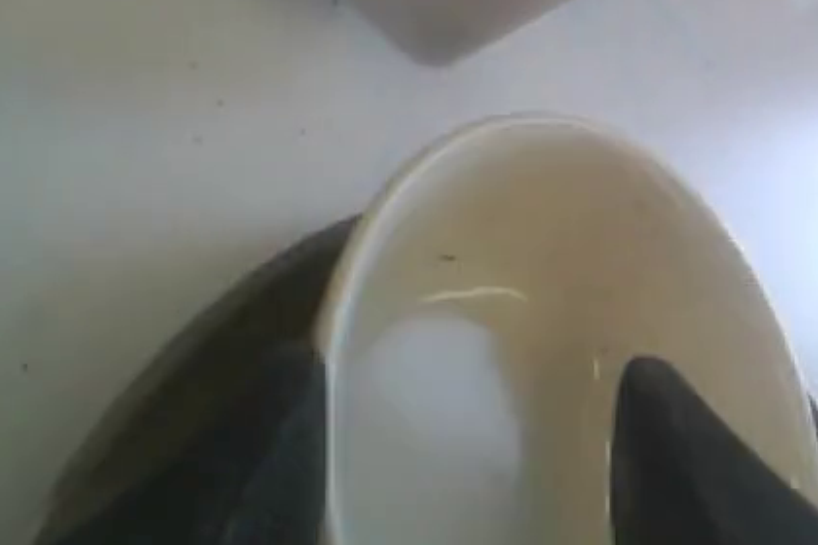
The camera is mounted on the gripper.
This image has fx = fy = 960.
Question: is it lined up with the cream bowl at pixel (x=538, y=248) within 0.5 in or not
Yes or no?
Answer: No.

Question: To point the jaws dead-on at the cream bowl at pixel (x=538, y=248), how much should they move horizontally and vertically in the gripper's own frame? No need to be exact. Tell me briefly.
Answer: Move the gripper 1 in right and 1 in down.

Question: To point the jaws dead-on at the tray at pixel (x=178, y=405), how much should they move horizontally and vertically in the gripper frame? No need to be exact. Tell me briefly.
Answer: Shift 2 in left and 1 in down.

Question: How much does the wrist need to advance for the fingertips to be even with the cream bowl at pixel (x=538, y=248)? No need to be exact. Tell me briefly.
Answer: Around 4 in to go.

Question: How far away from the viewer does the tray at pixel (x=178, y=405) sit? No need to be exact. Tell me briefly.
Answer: 7 in or so.

